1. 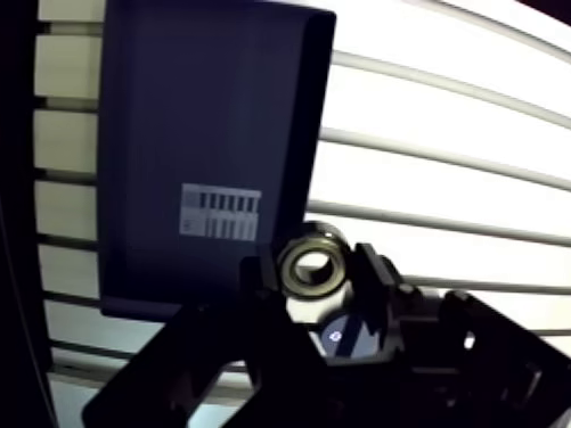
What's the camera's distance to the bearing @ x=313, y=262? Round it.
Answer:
About 19 centimeters
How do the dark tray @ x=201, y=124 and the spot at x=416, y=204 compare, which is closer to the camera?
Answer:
The dark tray @ x=201, y=124
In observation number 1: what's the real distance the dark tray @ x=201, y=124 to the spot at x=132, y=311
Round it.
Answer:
About 13 centimeters
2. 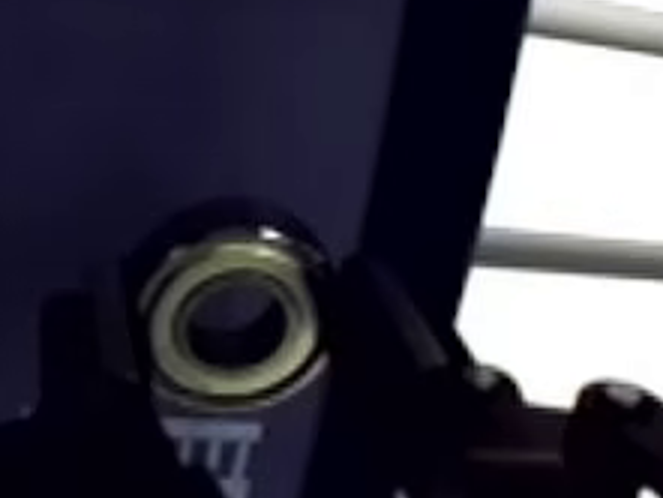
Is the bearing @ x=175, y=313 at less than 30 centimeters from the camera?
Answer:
Yep
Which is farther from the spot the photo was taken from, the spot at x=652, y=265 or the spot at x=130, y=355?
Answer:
The spot at x=652, y=265
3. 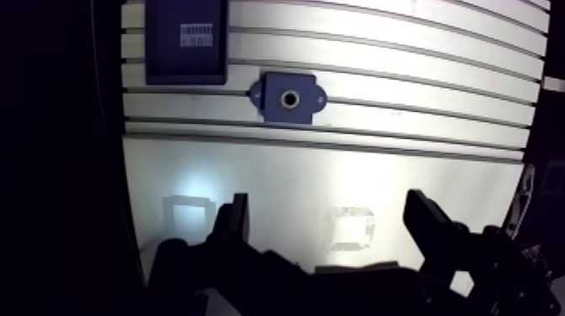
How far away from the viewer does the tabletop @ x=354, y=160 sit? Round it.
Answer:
About 54 centimeters
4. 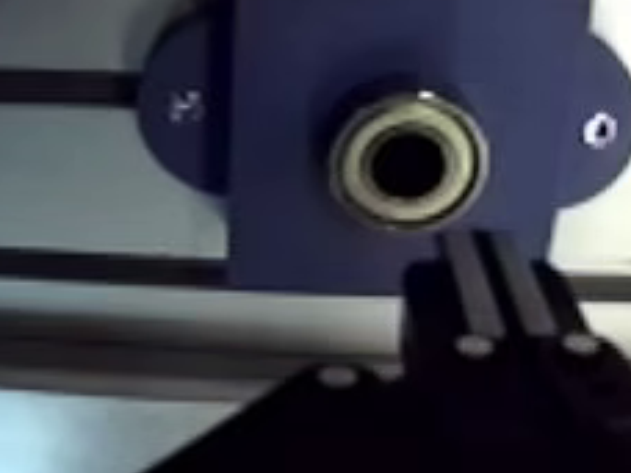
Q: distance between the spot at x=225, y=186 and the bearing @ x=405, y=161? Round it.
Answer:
About 4 centimeters
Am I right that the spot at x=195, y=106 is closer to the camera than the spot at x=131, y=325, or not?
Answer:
Yep
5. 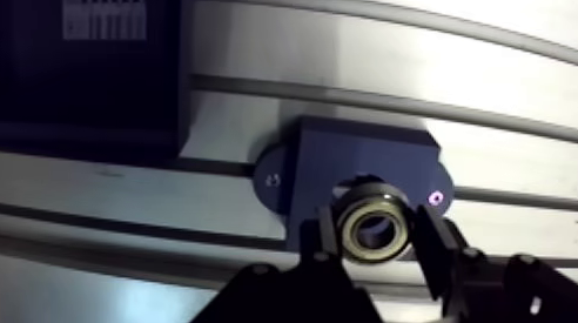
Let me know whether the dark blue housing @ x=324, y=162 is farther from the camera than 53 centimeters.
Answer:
Nope
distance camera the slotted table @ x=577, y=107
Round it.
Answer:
About 24 centimeters
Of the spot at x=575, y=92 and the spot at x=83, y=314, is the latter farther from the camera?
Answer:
Yep
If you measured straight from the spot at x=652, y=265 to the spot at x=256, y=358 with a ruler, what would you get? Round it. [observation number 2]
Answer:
About 12 centimeters
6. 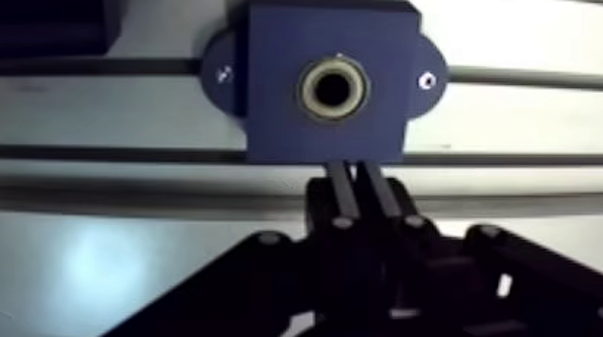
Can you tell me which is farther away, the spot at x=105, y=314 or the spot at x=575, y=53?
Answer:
The spot at x=105, y=314
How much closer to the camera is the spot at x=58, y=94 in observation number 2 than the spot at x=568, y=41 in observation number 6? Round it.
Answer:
7 centimeters
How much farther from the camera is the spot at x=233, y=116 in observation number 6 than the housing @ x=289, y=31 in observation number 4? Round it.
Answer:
6 centimeters
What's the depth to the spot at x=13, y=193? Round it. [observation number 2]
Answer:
About 20 centimeters
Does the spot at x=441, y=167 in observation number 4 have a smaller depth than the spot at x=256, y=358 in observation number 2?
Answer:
Nope
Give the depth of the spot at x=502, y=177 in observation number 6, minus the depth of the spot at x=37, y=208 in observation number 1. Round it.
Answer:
4 centimeters
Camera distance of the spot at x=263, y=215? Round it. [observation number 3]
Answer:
About 58 centimeters
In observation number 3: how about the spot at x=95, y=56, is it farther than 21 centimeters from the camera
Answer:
Yep
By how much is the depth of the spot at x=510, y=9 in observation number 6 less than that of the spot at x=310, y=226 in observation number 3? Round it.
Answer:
33 centimeters
